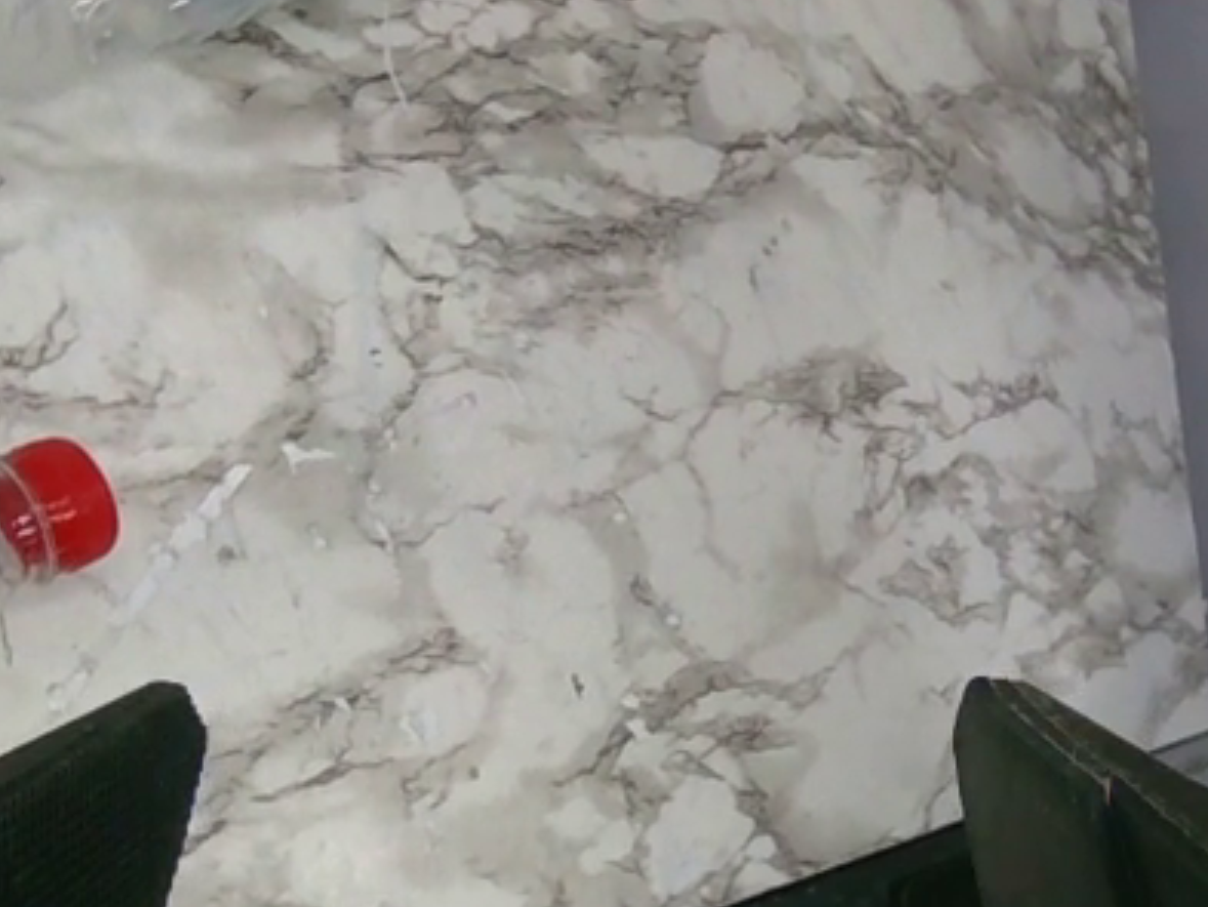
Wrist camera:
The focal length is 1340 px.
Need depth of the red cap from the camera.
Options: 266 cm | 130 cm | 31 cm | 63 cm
31 cm
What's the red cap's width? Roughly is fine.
3 cm
